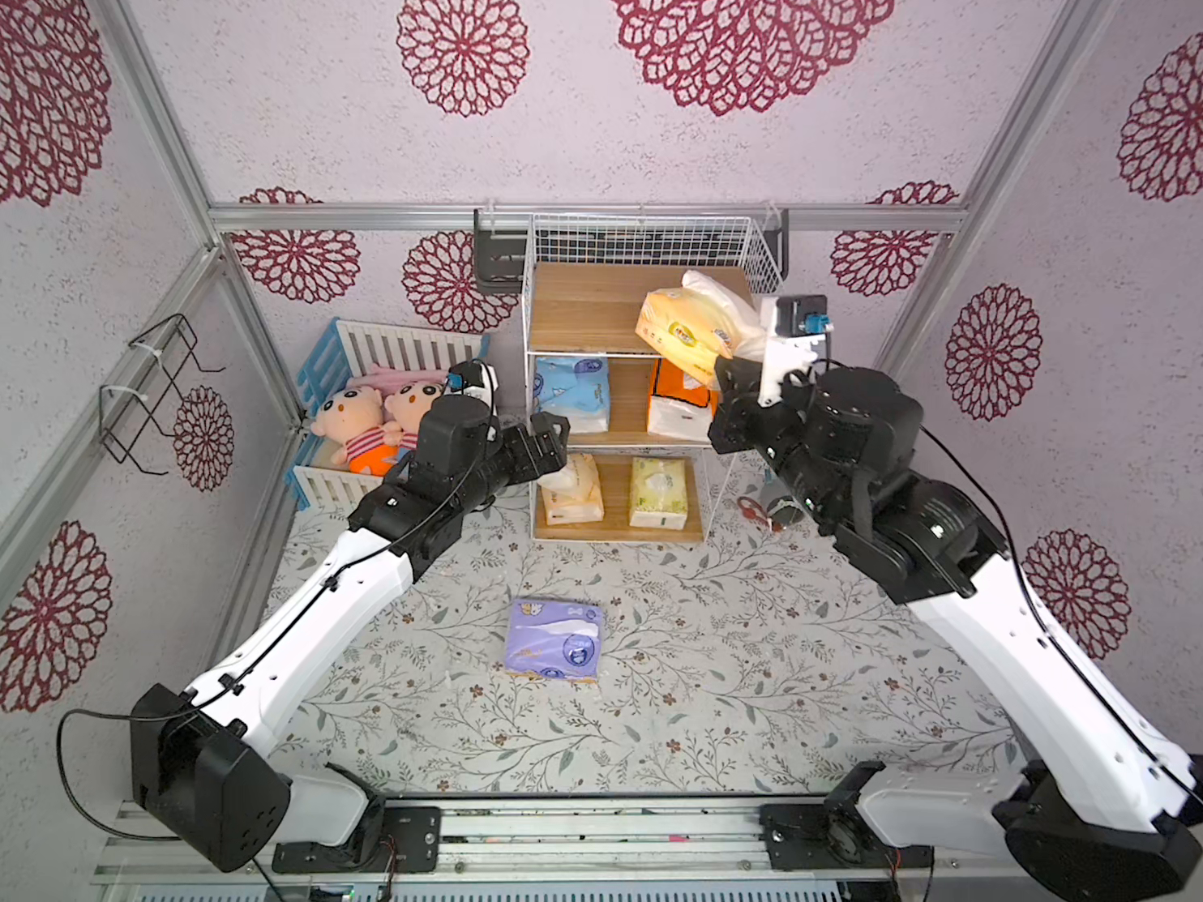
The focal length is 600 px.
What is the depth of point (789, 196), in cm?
95.1
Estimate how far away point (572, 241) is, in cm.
83.4
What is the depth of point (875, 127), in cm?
87.2
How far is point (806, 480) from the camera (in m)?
0.473
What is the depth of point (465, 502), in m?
0.596
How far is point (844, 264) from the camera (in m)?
1.050
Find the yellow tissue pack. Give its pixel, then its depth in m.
(699, 322), 0.613 m
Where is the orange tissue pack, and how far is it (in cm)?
(671, 413), 80.7 cm
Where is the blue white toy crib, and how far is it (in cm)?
(374, 345), 112.0 cm
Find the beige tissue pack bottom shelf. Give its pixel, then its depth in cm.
(572, 494), 103.1 cm
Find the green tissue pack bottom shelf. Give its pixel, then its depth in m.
(659, 486), 1.032 m
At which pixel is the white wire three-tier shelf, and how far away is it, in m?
(635, 322), 0.678 m
